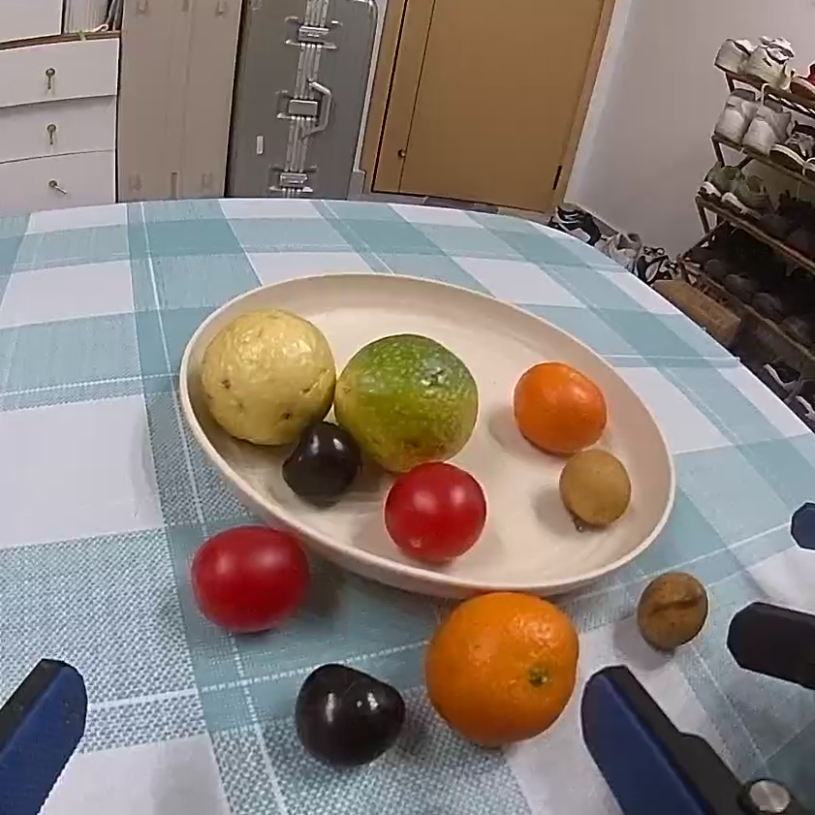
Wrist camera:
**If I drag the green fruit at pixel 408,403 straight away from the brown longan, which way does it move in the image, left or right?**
left

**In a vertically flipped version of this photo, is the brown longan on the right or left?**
right

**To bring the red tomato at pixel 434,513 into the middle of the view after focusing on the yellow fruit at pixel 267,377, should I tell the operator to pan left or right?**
right

